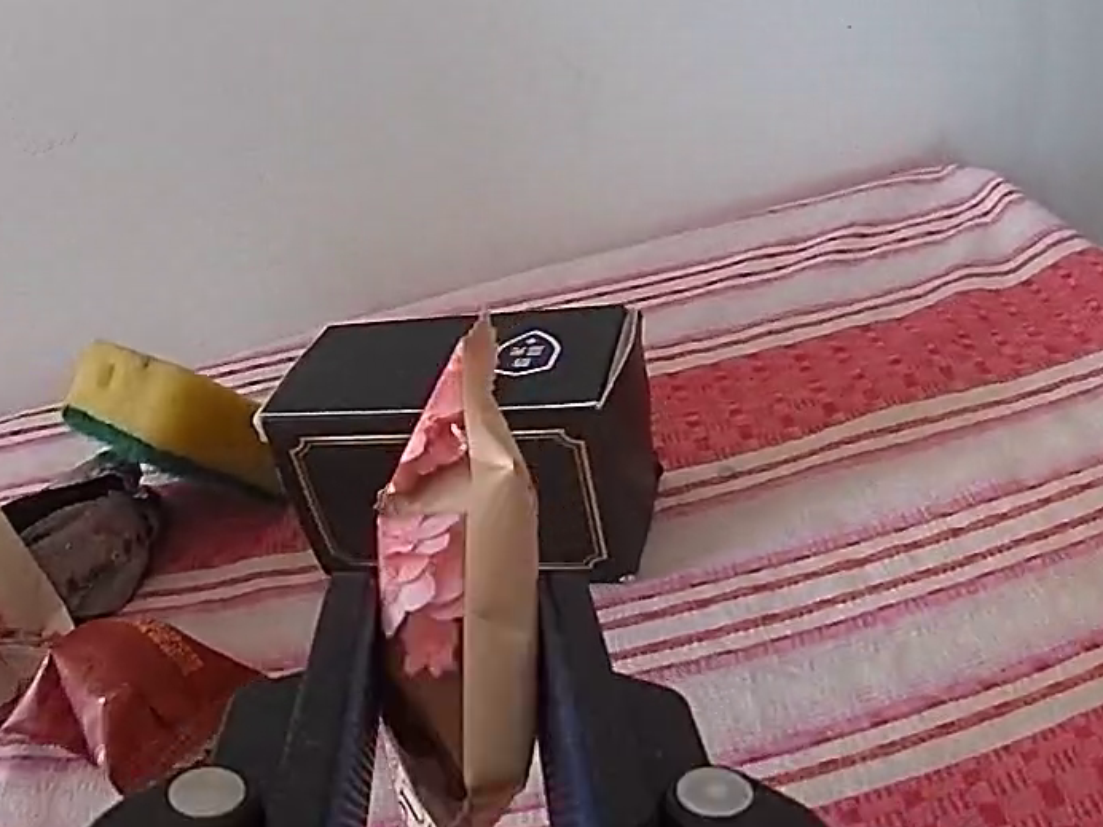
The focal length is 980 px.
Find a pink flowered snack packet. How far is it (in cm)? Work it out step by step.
Pixel: (458, 501)
Edge pixels: (384, 638), (535, 636)
Span in pixels = √((535 - 384)² + (638 - 636)²) = 151 px
True span ≈ 1.8 cm
Depth = focal length · true span / span in pixels = 980 · 1.8 / 151 = 11.7 cm
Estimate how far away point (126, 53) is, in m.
0.355
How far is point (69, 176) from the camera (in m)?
0.372
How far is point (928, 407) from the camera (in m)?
0.268
